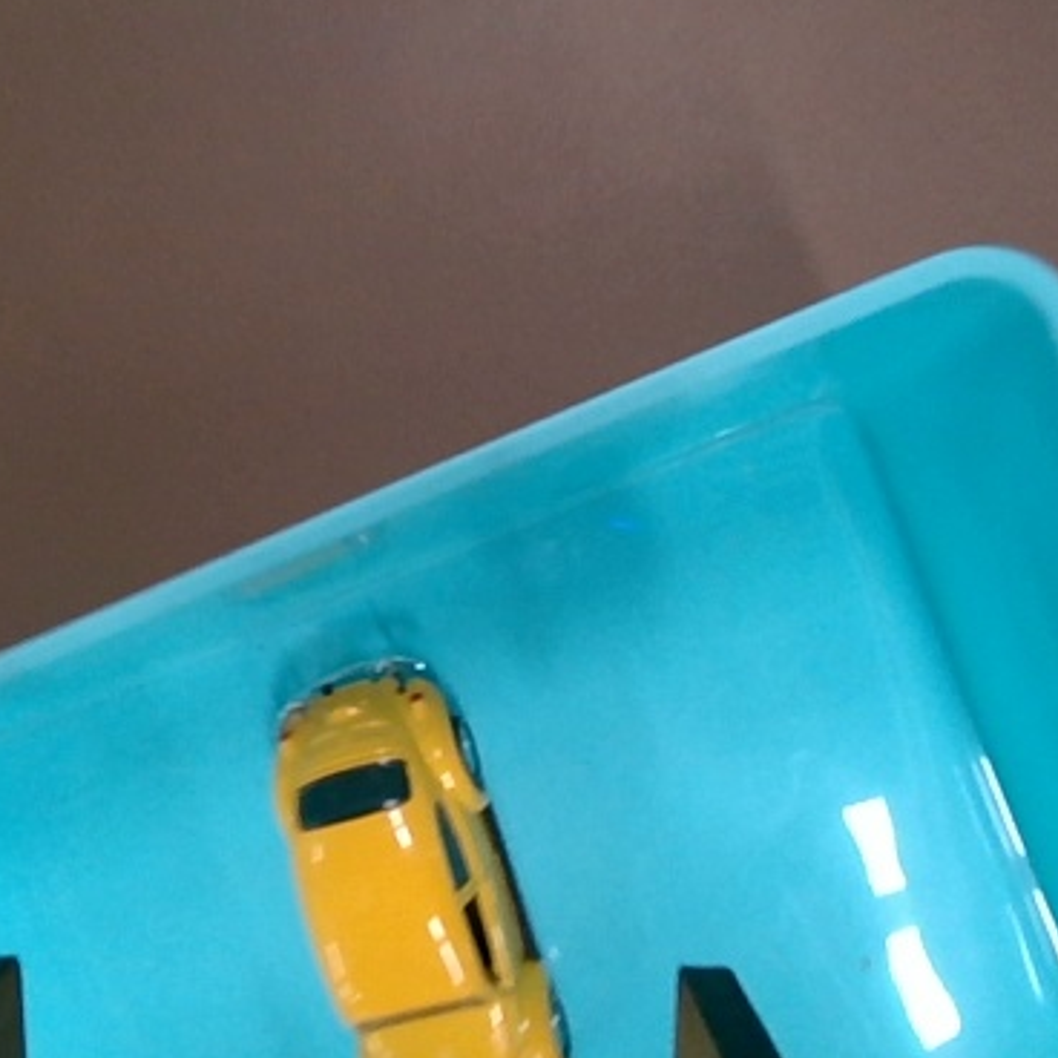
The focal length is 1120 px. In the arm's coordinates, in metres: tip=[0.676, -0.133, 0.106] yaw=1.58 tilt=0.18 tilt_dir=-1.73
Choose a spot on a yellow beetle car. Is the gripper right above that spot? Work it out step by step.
Yellow beetle car: at (421, 932)
Spot straight below the gripper: (442, 832)
Gap right in the picture ≈ -0.005 m
Gap up in the picture ≈ -0.021 m
Picture right, in the arm's axes = (cos(yaw), sin(yaw)) = (cos(1.58), sin(1.58)) = (-0.009, 1.000)
Picture up, in the arm's axes = (-sin(yaw), cos(yaw)) = (-1.000, -0.009)
Move = gap right × picture right + gap up × picture up = -0.005 × (-0.009, 1.000) + (-0.021) × (-1.000, -0.009) = (0.021, -0.005) m
Target = tip + move = (0.676, -0.133) + (0.021, -0.005) = (0.697, -0.138) m
Length of the move = √(0.021² + (-0.005)²) = 0.022 m
Lined up (within 0.02 m)? 0.022 ≥ 0.02, so no
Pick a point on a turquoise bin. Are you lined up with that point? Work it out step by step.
Turquoise bin: at (817, 631)
Spot straight below the gripper: (442, 832)
Gap right in the picture ≈ 0.081 m
Gap up in the picture ≈ 0.041 m
Picture right, in the arm's axes = (cos(yaw), sin(yaw)) = (cos(1.58), sin(1.58)) = (-0.009, 1.000)
Picture up, in the arm's axes = (-sin(yaw), cos(yaw)) = (-1.000, -0.009)
Move = gap right × picture right + gap up × picture up = 0.081 × (-0.009, 1.000) + 0.041 × (-1.000, -0.009) = (-0.042, 0.081) m
Target = tip + move = (0.676, -0.133) + (-0.042, 0.081) = (0.634, -0.052) m
Length of the move = √((-0.042)² + 0.081²) = 0.091 m
Lined up (within 0.02 m)? 0.091 ≥ 0.02, so no
